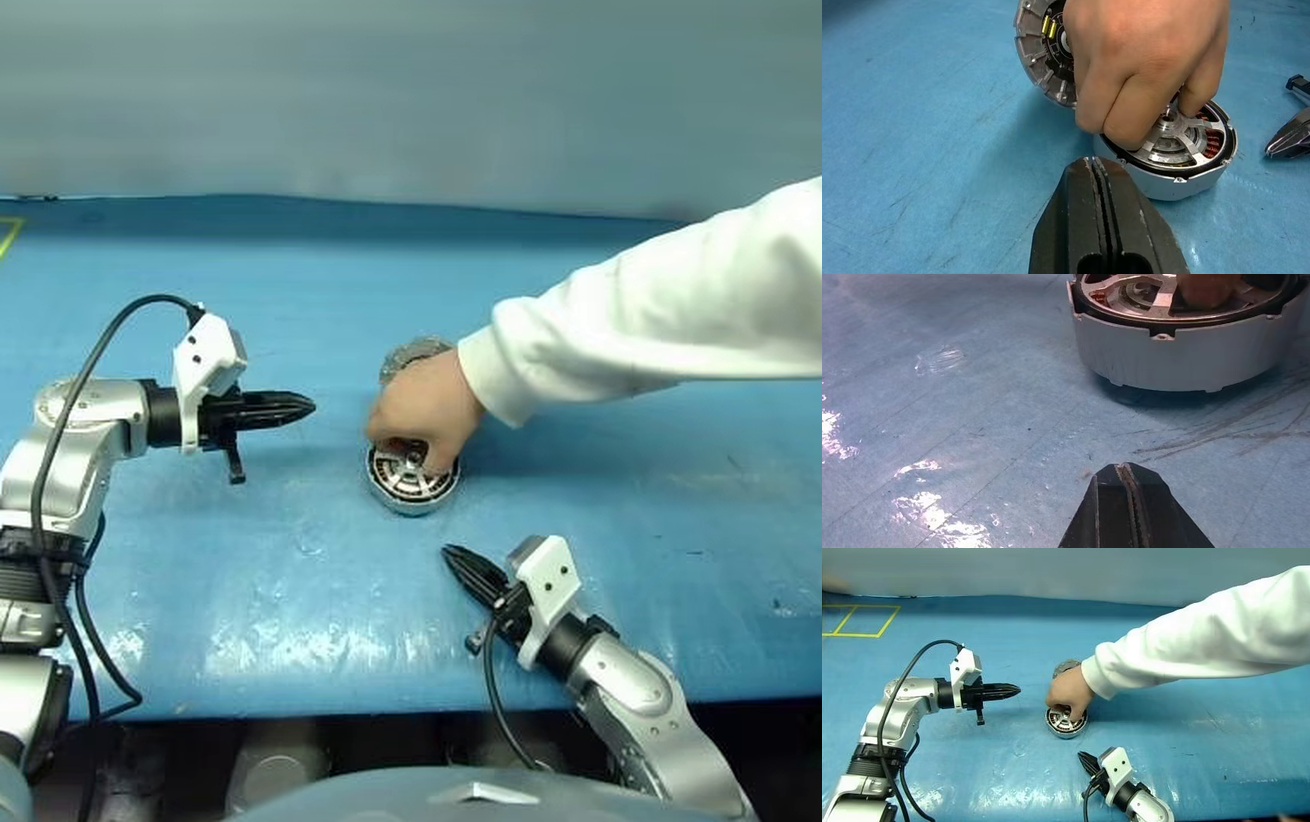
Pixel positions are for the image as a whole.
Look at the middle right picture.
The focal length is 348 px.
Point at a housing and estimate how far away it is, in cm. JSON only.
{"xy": [1191, 349], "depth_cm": 13.2}
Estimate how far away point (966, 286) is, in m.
0.296
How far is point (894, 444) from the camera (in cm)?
16.7
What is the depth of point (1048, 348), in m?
0.207
